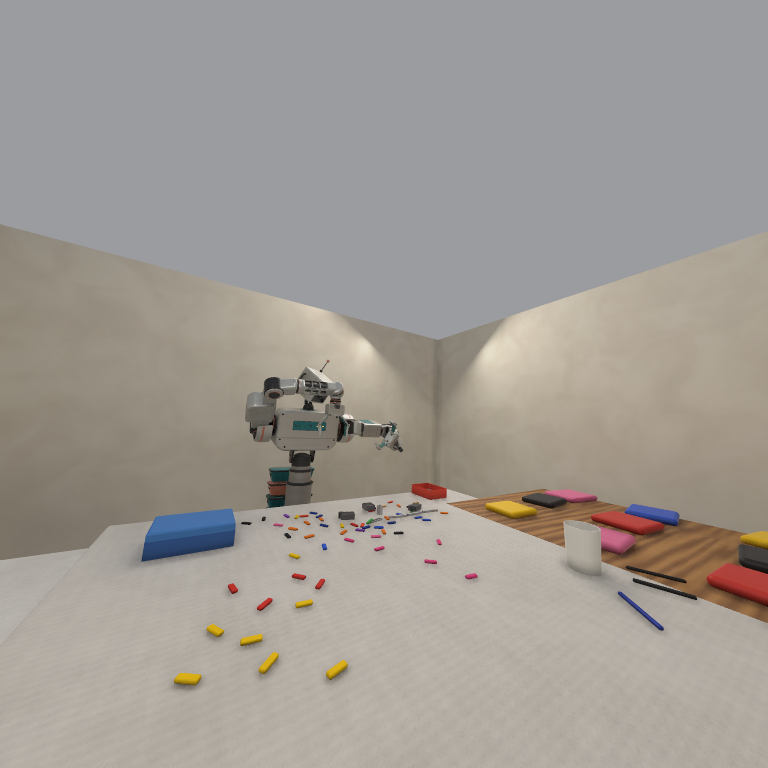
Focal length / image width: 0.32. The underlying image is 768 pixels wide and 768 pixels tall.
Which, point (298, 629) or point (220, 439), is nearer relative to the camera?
point (298, 629)

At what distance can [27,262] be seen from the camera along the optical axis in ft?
6.123

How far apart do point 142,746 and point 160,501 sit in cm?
227.3

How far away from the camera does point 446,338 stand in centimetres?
368.3

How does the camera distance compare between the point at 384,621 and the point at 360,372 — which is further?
the point at 360,372

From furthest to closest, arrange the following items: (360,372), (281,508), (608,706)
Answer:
(360,372) > (281,508) > (608,706)

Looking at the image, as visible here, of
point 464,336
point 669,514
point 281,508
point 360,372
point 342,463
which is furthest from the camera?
point 464,336

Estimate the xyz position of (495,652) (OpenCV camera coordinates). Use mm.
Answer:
(218, 525, 541)

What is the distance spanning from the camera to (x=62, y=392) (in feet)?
6.216

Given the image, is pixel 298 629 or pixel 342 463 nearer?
pixel 298 629

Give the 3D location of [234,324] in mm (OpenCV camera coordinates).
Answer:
(-1349, -537, 2498)

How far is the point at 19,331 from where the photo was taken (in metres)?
1.818

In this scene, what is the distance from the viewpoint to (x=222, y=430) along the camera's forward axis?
2370 millimetres

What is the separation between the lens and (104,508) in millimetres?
1948

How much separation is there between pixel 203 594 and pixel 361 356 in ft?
8.614

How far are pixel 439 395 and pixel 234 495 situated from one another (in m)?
2.530

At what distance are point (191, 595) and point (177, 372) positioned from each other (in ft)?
6.807

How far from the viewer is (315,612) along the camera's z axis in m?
0.630

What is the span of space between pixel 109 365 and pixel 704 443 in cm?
399.9

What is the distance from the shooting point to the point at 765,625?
65.8 cm

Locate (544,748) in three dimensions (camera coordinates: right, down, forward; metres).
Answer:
(0.221, 0.502, 0.381)

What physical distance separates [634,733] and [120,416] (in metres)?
2.839

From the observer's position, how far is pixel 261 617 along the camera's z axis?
60.6 centimetres
